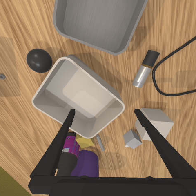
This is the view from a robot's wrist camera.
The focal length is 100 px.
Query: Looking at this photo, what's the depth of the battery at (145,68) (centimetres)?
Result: 20.3
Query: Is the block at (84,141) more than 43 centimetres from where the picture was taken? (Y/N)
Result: N.
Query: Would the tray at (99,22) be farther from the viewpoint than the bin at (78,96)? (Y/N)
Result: N.
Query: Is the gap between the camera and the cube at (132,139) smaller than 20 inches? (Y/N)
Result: Y.
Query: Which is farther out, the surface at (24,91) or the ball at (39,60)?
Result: surface at (24,91)
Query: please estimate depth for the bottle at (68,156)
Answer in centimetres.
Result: 23.1
